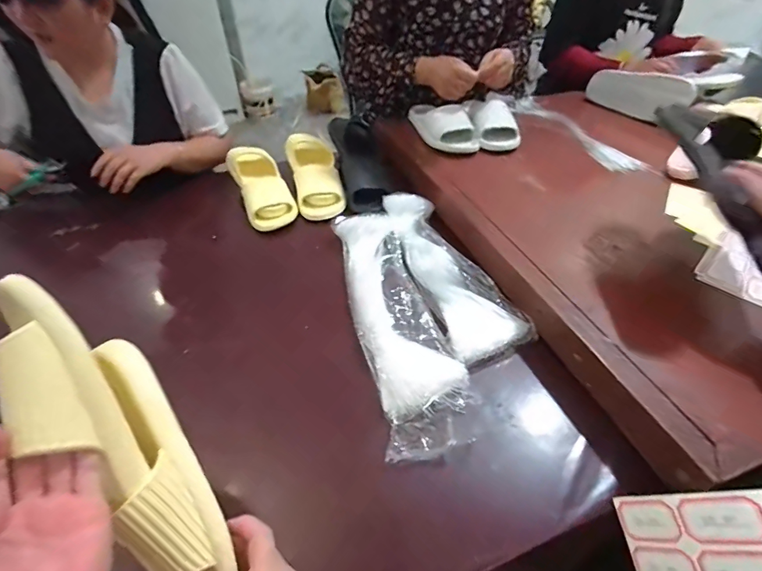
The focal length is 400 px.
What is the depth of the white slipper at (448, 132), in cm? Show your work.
Opposite edges: (409, 111), (479, 149)
Physical span across the line of sight: about 19.7 cm
Apparent span = sqrt((479 - 409)^2 + (149 - 111)^2) = 80 px
Depth = focal length * physical span / apparent span = 400 * 19.7 / 80 = 98.5 cm
